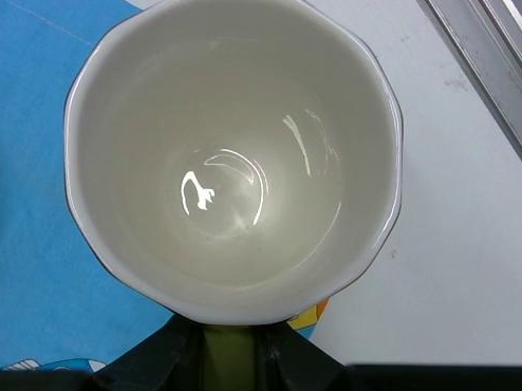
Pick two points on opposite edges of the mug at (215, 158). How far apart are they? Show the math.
Physical size ≈ 8.0 cm
Endpoints: (66, 158), (401, 158)
Size in pixels = 401 − 66 = 335 px
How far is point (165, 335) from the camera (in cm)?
10.1
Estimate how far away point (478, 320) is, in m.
0.23
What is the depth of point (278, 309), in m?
0.10
